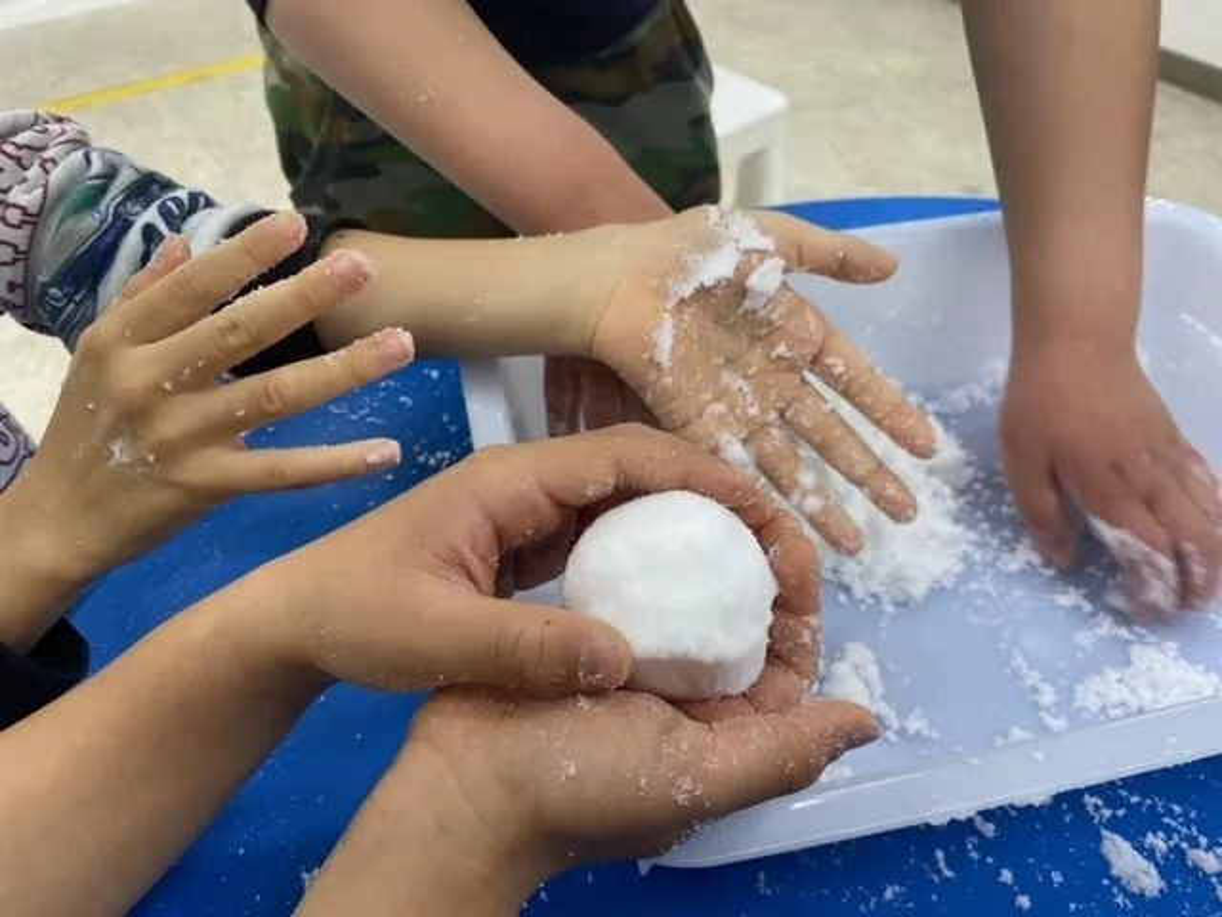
<question>Tell me which of the round snow ball @ 678,593 and the spot at pixel 352,497 sits nearer to the lens.</question>
<answer>The round snow ball @ 678,593.</answer>
<question>Less than 50 cm between the lens and the spot at pixel 653,54? Write 1 for yes and 0 for no.</question>
<answer>0</answer>
<question>Let me know whether the spot at pixel 835,556 is farther from the camera than 30 cm. Write 1 for yes and 0 for no.</question>
<answer>1</answer>
<question>Quick one: depth of the spot at pixel 1096,21 in centimeters?</question>
<answer>64.6 cm.</answer>
<question>Kindly provide the distance between the round snow ball @ 678,593 and the spot at pixel 835,556. Measure in centimeters.</question>
<answer>13.5 cm.</answer>
